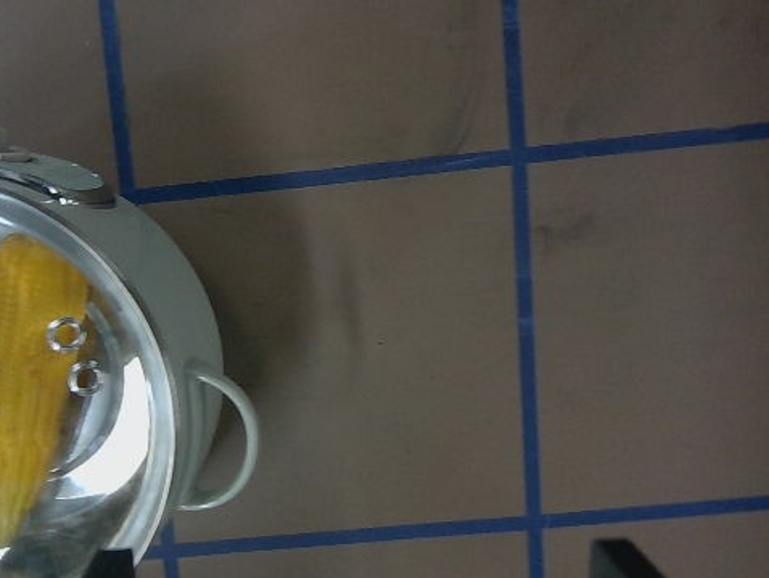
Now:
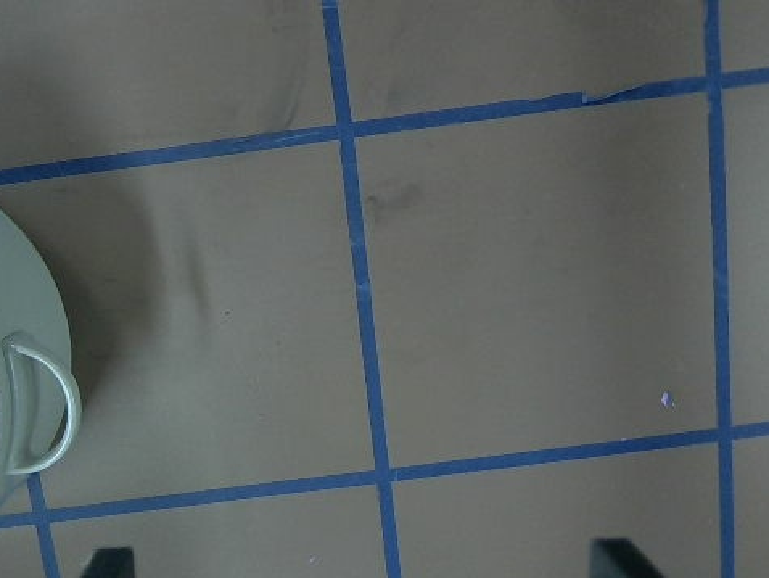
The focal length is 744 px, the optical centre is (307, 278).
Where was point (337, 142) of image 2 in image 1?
[509, 168]
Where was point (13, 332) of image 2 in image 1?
[190, 358]
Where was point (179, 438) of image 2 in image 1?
[321, 473]
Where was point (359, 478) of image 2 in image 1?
[509, 524]
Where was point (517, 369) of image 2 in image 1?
[686, 415]
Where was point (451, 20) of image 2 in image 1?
[637, 44]
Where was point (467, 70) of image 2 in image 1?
[651, 97]
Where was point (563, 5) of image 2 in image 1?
[757, 32]
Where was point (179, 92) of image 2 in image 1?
[346, 111]
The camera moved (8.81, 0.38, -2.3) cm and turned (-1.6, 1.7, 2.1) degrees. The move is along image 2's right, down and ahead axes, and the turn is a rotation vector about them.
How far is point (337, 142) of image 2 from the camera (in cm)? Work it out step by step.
Same point in image 1: (509, 168)
Lens distortion: small
Corrected for the turn = (509, 168) rotated by (1.6, -1.7, -2.1) degrees = (482, 141)
Disparity in x = 482 − 337 = 145 px
Pixels from centre = 482 − 307 = 175 px
Depth = (focal length × move right − pixels from centre × move ahead) ÷ disparity = (744 × 8.81 − 175 × (-2.3)) ÷ 145 = (6554.64 − (-402.5)) ÷ 145 = 6957.14 ÷ 145 = 48.0 cm
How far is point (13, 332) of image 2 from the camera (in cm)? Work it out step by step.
Same point in image 1: (190, 358)
Lens distortion: small
Corrected for the turn = (190, 358) rotated by (1.6, -1.7, -2.1) degrees = (170, 342)
Disparity in x = 170 − 13 = 157 px
Pixels from centre = 170 − 307 = -137 px
Depth = (focal length × move right − pixels from centre × move ahead) ÷ disparity = (744 × 8.81 − (-137) × (-2.3)) ÷ 157 = (6554.64 − 315.1) ÷ 157 = 6239.54 ÷ 157 = 39.7 cm
